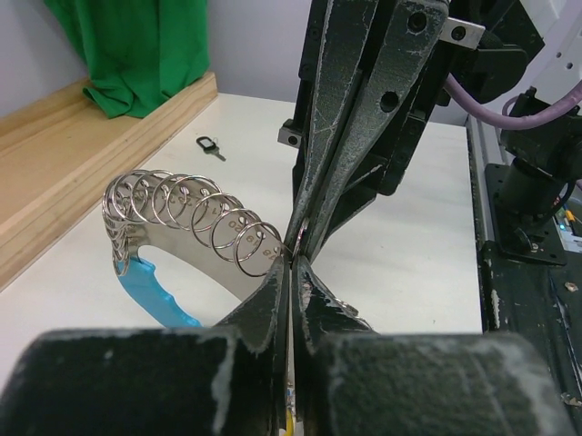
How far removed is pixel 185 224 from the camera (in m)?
0.15

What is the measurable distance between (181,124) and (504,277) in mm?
546

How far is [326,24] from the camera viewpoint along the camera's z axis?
0.15 meters

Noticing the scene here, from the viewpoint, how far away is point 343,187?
15.3 centimetres

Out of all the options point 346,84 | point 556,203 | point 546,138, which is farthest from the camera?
point 556,203

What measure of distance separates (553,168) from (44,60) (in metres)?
0.78

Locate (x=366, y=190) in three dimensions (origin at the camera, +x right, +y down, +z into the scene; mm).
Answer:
(39, -15, 200)

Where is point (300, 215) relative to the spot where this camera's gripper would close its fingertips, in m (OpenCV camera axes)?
(0.004, -0.020, 0.001)

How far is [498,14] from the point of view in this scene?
233mm

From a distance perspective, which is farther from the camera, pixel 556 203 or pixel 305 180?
pixel 556 203

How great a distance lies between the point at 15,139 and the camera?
564 millimetres

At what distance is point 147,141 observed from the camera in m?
0.55

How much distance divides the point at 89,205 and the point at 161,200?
1.206ft

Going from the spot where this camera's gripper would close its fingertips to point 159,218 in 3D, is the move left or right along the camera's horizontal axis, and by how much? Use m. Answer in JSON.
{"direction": "left", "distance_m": 0.058}

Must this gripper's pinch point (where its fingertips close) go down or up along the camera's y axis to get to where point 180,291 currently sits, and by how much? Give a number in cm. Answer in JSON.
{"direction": "down", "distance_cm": 5.7}

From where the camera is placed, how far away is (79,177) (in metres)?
0.43

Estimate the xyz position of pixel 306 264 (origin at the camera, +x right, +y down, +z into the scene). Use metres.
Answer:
(0.004, 0.017, 0.129)

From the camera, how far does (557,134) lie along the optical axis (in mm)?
351

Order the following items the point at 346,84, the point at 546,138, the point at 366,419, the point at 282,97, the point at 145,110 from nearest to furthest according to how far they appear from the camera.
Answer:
the point at 366,419 < the point at 346,84 < the point at 546,138 < the point at 145,110 < the point at 282,97

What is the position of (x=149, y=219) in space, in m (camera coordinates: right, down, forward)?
(-0.065, 0.001, 0.156)

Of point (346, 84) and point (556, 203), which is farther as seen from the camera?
point (556, 203)

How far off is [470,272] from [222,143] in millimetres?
419

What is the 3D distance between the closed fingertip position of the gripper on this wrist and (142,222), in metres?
0.07

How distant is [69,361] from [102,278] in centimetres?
39.3

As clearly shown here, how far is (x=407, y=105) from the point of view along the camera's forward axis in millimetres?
168

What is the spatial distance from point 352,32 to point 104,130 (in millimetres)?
600

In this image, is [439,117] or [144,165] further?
[439,117]
